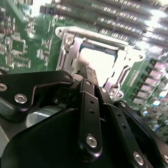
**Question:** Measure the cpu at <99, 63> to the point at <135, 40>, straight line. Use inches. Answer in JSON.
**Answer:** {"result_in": 1.7}

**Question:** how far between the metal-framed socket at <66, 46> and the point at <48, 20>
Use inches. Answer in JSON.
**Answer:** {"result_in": 1.3}

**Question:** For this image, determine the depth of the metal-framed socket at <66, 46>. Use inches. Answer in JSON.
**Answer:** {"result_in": 6.1}

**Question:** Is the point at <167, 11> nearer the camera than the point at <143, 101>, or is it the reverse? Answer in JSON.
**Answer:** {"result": "point at <167, 11>"}

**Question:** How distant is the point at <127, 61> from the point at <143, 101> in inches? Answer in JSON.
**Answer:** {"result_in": 2.6}

